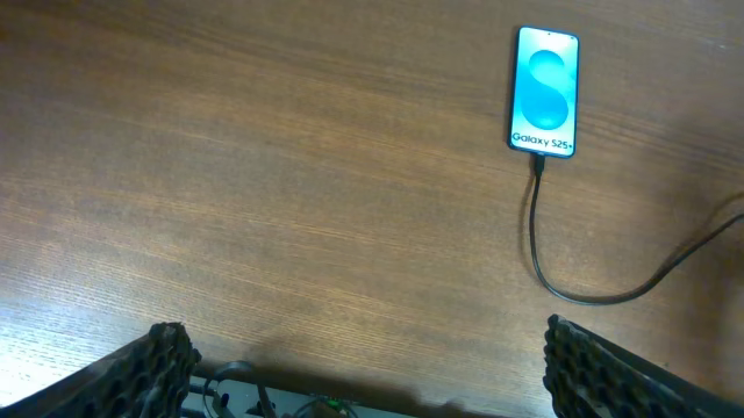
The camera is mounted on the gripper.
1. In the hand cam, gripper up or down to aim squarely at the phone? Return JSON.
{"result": "up"}
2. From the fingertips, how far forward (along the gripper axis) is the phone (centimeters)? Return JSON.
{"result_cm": 39.4}
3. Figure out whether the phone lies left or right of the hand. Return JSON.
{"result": "right"}
